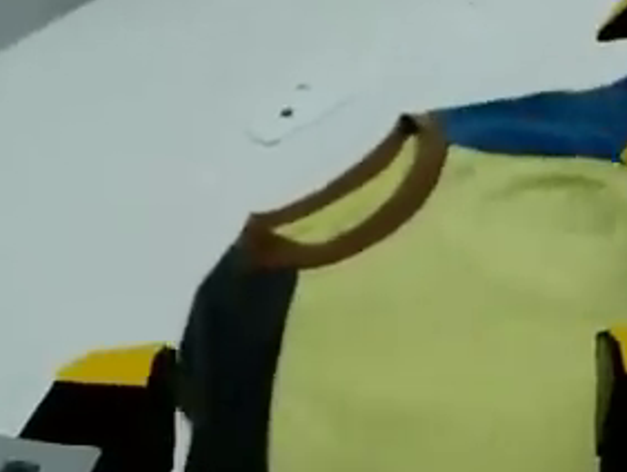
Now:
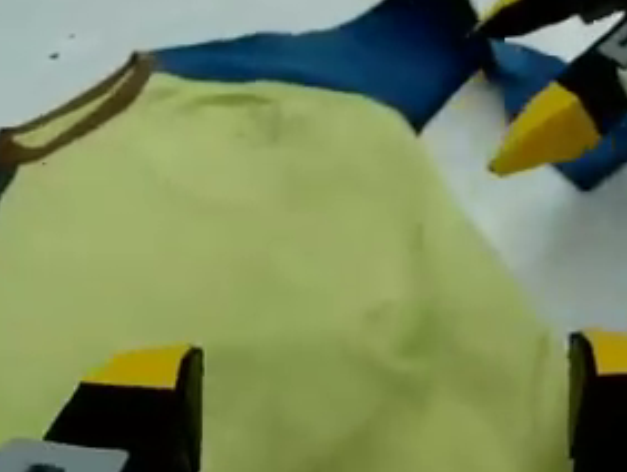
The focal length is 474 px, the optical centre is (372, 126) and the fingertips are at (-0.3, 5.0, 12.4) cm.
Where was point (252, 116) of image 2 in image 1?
[586, 202]
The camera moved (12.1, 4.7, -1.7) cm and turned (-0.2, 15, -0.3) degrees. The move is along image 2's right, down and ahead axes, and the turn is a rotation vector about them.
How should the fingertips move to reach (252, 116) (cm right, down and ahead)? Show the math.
Match in image 1: (586, 202)
Lens distortion: too large to triangulate
Depth by eye ≈ 27.9 cm
Right of the camera = (x - centre x) * depth / focal length = (252 - 372) * 27.9 / 474 = -7.1 cm
Down from the camera = (y - centre y) * depth / focal length = (116 - 126) * 27.9 / 474 = -0.6 cm
Offset = (right, down, depth) - fingertips = (-7.1, -0.6, 27.9) - (-0.3, 5.0, 12.4) = (-6.8, -5.6, 15.5) cm
Between the fingers? no
